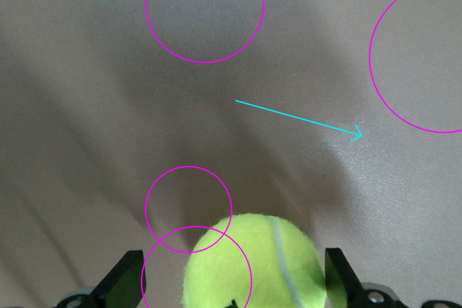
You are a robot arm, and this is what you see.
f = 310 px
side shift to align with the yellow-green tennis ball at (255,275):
Right by 1.0 cm
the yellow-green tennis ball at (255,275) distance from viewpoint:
12.2 cm
